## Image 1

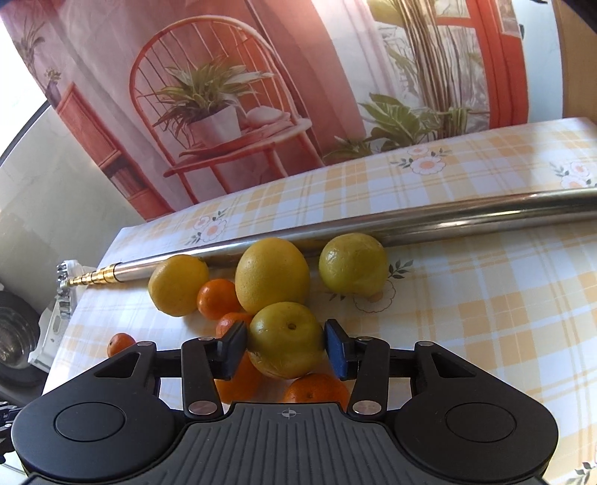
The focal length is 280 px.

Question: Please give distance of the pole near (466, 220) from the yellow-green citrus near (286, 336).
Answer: 152 mm.

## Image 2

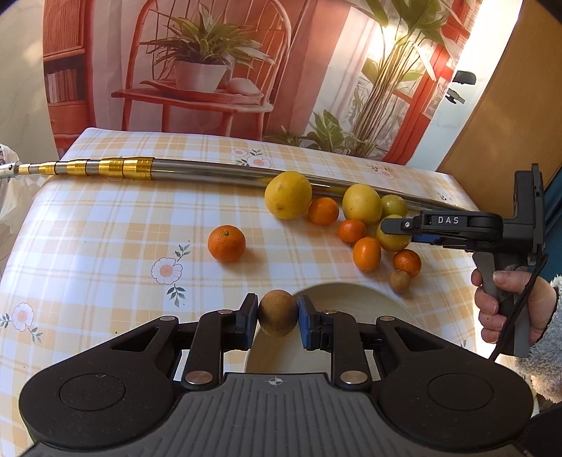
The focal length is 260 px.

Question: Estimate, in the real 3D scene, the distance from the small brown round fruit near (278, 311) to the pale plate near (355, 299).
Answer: 142 mm.

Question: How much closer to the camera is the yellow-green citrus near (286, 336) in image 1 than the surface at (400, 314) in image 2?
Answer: 120 mm.

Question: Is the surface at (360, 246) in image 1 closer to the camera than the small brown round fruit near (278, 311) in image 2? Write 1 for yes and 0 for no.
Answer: 0

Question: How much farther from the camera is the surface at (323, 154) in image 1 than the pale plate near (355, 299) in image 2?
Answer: 366 mm.

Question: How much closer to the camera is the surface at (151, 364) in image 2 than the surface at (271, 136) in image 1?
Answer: 541 mm.

